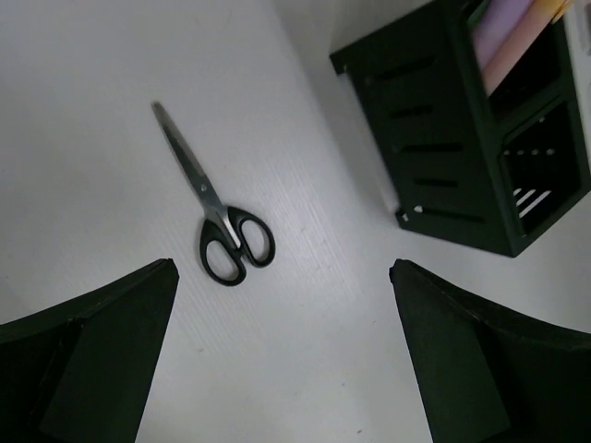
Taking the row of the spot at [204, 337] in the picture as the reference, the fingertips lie above it.
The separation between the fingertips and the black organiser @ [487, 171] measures 17 cm.
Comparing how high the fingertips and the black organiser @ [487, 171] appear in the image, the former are lower.
